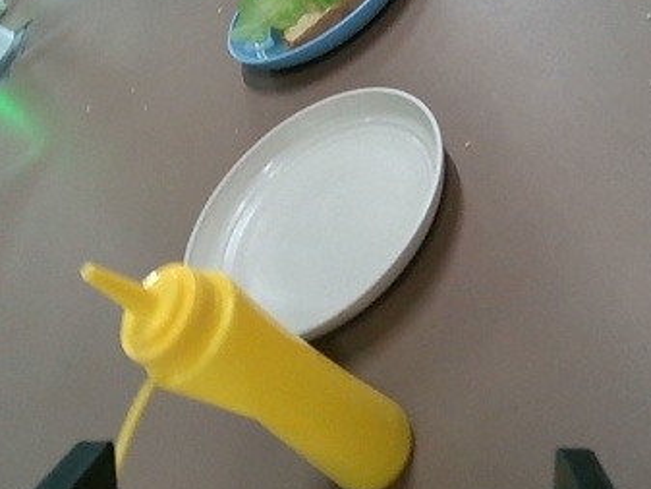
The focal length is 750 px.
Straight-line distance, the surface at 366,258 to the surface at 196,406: fourteen centimetres.
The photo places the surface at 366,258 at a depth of forty-four centimetres.
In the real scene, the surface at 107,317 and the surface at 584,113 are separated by thirty-eight centimetres, point to point.
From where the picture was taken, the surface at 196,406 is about forty-six centimetres away.
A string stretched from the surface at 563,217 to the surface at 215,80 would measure forty-three centimetres.
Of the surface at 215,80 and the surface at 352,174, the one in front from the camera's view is the surface at 352,174.
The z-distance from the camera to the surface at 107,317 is fifty-eight centimetres.
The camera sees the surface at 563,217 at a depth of thirty-eight centimetres.
